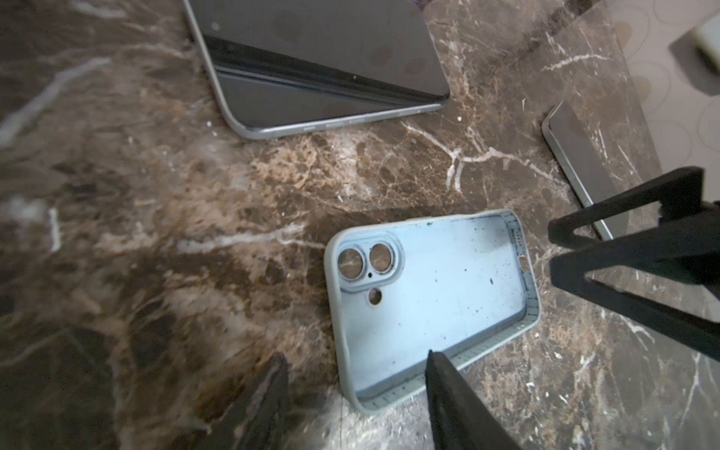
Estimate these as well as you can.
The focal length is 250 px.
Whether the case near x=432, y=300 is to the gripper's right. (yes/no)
Yes
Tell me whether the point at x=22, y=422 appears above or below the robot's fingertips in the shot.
Below
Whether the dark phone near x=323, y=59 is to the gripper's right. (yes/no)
No
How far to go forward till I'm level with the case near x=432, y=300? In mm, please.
46 mm
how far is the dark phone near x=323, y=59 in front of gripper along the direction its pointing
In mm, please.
89 mm
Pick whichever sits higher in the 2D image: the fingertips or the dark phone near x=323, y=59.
The dark phone near x=323, y=59
